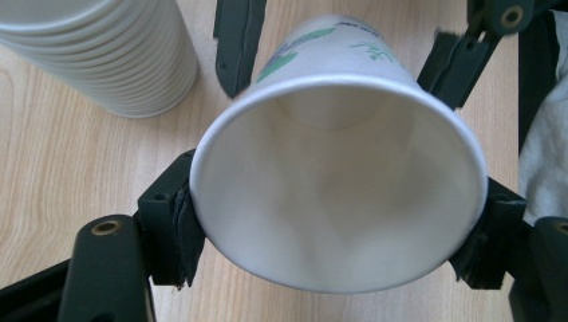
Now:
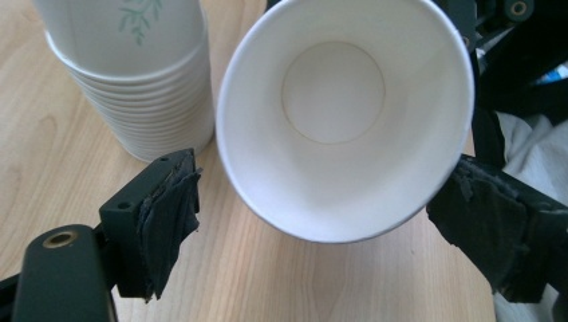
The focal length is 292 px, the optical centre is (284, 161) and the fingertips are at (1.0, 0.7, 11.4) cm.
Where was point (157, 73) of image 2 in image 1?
[98, 5]
